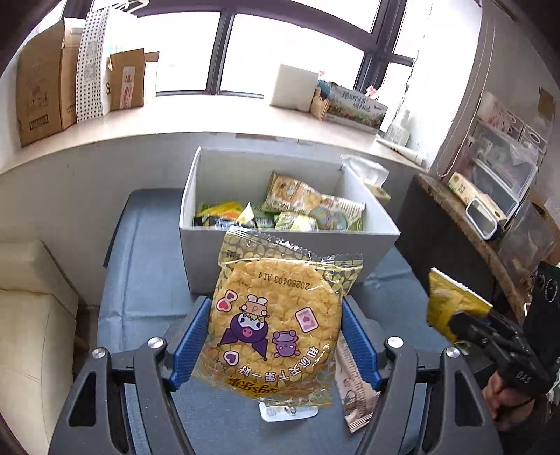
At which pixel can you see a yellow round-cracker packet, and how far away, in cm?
(277, 322), 10.4 cm

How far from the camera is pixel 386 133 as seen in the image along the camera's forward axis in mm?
718

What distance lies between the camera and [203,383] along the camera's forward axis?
195mm

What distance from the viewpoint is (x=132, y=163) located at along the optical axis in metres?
0.35

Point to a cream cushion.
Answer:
(32, 315)

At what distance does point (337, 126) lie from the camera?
2.192ft

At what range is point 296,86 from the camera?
0.64 m

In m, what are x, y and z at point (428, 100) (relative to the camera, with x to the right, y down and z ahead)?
(0.582, -0.540, 0.527)

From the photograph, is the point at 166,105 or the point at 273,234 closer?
the point at 273,234

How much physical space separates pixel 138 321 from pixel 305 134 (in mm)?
505

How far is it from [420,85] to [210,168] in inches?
34.27

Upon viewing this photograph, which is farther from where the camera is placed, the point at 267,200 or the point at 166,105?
the point at 166,105

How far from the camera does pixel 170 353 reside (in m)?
0.07

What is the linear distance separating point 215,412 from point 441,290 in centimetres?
25.4

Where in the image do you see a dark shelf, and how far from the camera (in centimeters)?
(446, 230), 87.9 centimeters

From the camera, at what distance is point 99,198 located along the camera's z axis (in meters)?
0.37

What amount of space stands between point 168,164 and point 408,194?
0.77 meters

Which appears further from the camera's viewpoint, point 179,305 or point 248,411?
point 179,305

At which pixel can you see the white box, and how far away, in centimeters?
(233, 257), 12.4 centimeters

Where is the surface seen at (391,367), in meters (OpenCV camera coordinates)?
(0.042, 0.046, 0.061)

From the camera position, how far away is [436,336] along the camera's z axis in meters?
0.30
